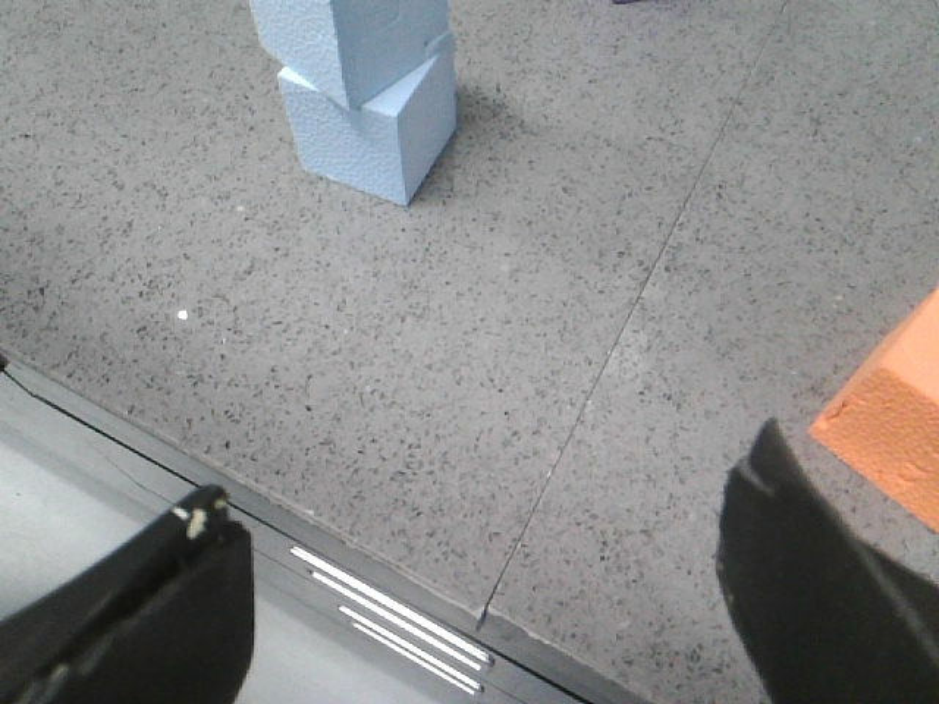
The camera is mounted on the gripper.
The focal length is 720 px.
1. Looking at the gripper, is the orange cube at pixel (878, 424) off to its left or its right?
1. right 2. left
1
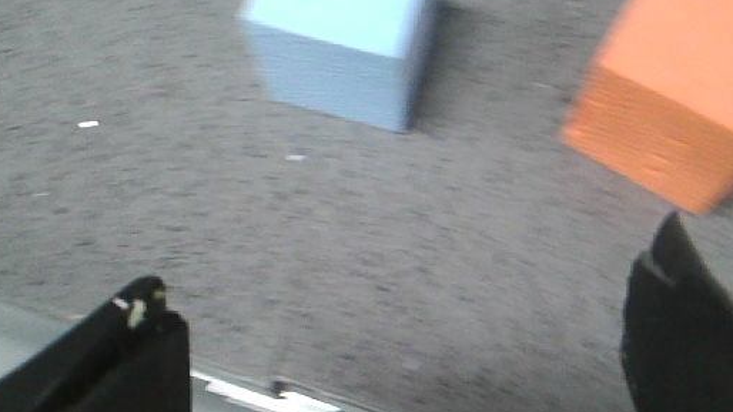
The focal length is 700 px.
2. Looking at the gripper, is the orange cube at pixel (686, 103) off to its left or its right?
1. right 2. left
1
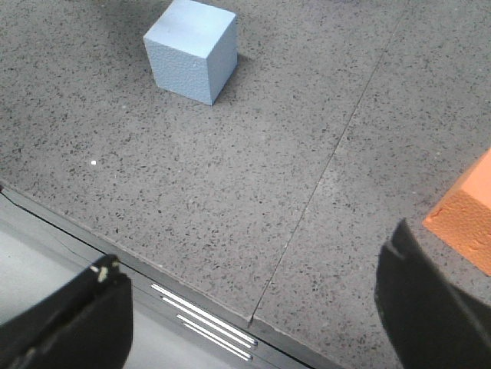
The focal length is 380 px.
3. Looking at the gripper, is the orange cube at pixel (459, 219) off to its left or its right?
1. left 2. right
2
